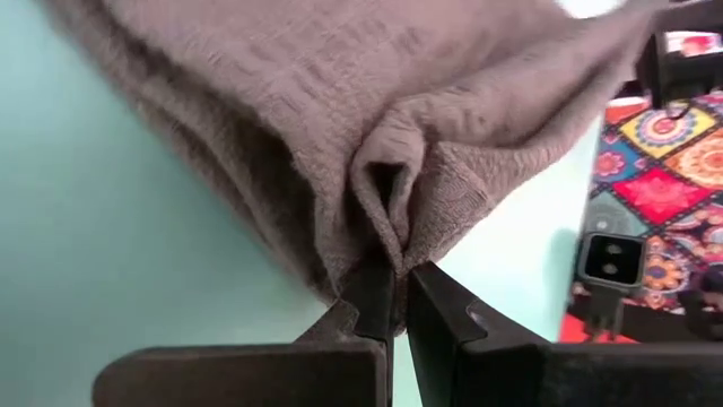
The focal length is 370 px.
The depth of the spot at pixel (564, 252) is 322 millimeters.
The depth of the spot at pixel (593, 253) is 317 millimeters.
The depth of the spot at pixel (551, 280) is 306 millimeters.
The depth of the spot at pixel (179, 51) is 92 millimeters.
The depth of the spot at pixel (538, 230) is 275 millimeters.
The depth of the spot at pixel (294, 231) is 114 millimeters.
